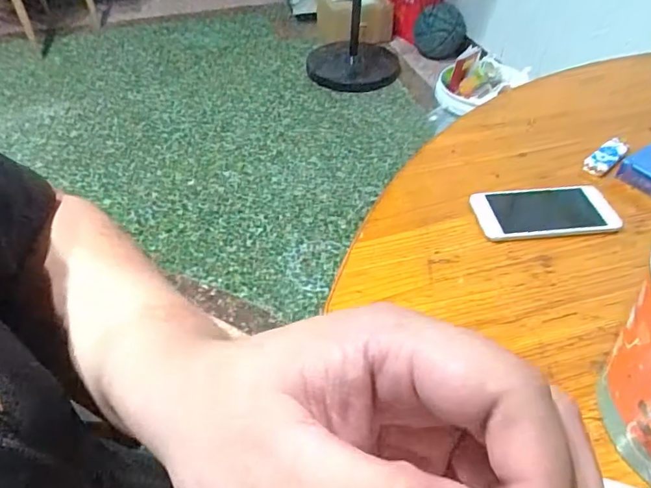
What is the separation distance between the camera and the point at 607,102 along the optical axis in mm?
641

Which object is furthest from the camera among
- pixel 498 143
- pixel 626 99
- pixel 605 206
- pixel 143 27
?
pixel 143 27

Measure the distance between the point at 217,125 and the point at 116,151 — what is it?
382mm

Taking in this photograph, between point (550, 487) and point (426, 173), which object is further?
point (426, 173)

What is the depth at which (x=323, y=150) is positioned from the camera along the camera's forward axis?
1.87 m

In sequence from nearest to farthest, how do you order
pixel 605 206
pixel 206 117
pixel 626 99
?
pixel 605 206, pixel 626 99, pixel 206 117

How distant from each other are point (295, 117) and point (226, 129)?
0.894 feet

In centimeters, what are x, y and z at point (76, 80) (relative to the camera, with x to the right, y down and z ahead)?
(-111.3, -73.1, 229.4)

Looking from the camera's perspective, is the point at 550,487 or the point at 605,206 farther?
the point at 605,206

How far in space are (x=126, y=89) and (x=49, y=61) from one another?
0.46m

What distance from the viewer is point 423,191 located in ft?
1.76

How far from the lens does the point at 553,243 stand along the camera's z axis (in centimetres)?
47.5

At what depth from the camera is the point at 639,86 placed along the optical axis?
67.5cm

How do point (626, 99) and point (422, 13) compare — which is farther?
point (422, 13)

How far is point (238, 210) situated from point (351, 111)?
69.3 cm

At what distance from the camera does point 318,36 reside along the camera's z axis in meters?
2.62

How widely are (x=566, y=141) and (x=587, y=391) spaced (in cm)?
32.4

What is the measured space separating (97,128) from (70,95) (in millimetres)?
380

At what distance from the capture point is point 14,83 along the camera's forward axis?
2.33 metres

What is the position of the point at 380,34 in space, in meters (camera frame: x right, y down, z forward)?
(0.257, -0.975, 2.386)

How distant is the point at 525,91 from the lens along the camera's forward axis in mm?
665

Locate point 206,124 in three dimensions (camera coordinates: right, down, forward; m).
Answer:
(-0.466, -0.470, 2.012)

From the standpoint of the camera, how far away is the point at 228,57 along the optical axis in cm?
240.9
